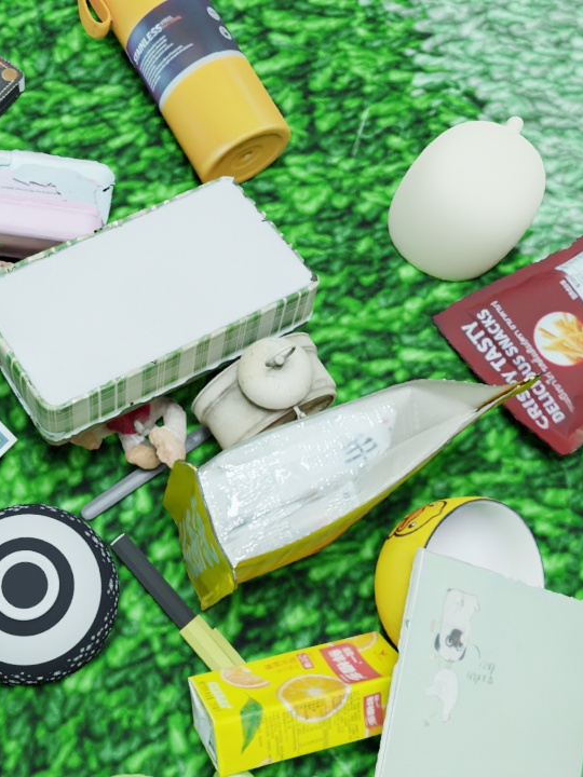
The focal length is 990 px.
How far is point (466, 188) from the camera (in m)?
0.679
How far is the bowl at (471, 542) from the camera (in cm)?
64.9
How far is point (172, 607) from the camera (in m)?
0.660
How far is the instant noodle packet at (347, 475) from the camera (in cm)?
62.8
